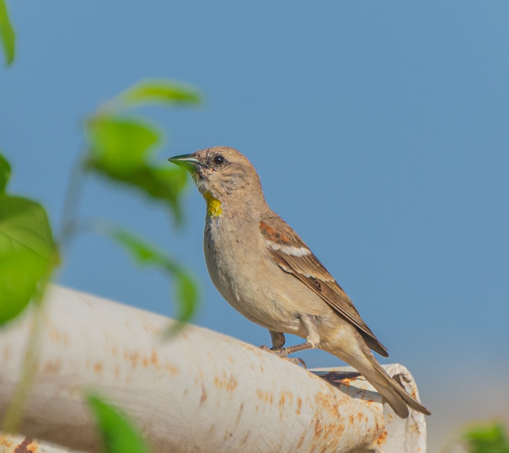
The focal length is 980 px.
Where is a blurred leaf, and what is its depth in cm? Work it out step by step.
Pixel: (133, 158)
Edge pixels: (88, 122), (181, 209)
Apparent size = √((181 - 88)² + (209 - 122)²) = 127 px
True size ≈ 4.5 cm
Distance = focal length · true size / apparent size = 980 · 4.5 / 127 = 34.7 cm
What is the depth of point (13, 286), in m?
0.352
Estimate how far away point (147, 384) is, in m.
0.436
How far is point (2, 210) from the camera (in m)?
0.362
